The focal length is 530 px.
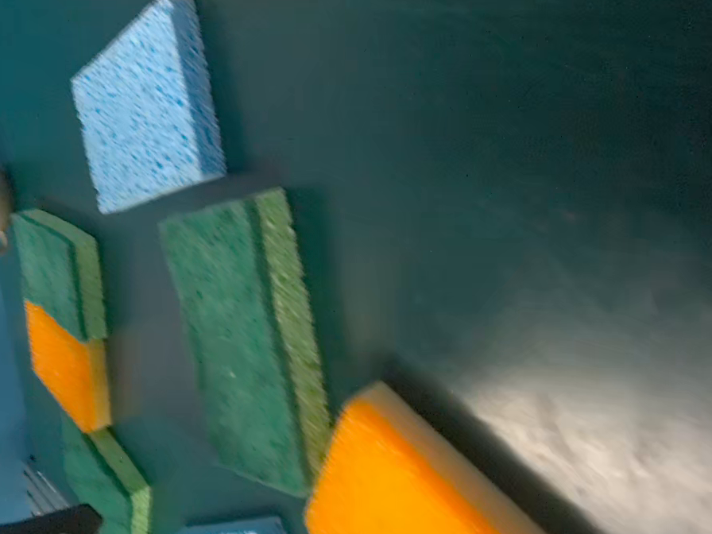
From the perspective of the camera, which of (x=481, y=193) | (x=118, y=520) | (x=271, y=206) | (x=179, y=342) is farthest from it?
(x=118, y=520)

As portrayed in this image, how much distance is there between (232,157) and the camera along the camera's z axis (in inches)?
9.07

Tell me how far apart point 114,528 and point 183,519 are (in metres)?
0.089

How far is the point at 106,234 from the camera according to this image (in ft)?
1.089

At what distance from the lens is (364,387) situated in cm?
20.5

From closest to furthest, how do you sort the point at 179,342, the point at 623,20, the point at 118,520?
1. the point at 623,20
2. the point at 179,342
3. the point at 118,520

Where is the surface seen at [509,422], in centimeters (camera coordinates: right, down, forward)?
(4.6, 4.4, 16.8)

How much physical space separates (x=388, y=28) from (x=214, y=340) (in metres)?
0.137

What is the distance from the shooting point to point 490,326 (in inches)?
6.52

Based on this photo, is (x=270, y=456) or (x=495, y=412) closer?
(x=495, y=412)

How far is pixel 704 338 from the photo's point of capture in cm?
13.1

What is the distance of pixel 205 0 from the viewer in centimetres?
22.1

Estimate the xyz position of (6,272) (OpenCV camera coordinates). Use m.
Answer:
(-0.378, 0.005, 0.536)

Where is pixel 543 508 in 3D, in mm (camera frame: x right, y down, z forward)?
(55, 68, 166)

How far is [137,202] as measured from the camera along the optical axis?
0.890 ft

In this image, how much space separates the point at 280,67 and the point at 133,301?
191 millimetres

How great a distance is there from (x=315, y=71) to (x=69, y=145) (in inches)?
9.41

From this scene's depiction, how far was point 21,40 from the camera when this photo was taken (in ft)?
1.225

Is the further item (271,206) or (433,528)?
(271,206)

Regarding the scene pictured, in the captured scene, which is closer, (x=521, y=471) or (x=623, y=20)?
(x=623, y=20)

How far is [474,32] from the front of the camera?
152mm

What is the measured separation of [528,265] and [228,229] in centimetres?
11.1

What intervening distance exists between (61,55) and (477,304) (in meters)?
0.310
